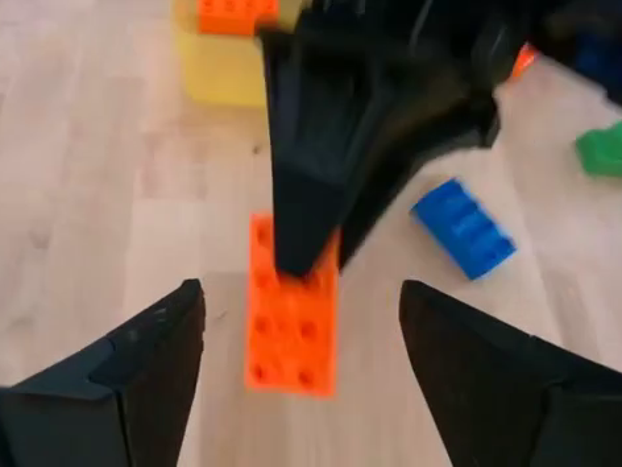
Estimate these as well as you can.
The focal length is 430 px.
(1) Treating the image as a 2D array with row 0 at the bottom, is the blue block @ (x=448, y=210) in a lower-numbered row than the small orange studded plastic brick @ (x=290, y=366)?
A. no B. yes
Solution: A.
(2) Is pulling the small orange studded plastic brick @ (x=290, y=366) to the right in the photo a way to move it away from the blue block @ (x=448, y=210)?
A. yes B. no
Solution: B.
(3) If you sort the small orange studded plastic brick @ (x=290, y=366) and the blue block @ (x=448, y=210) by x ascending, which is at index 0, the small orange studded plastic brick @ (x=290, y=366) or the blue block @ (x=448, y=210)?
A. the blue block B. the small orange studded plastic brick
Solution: B.
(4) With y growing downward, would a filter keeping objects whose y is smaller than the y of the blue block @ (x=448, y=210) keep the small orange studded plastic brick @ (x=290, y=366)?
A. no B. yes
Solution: A.
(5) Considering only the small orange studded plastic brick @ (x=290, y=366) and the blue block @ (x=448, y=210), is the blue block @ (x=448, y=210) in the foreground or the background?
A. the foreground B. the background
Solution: B.
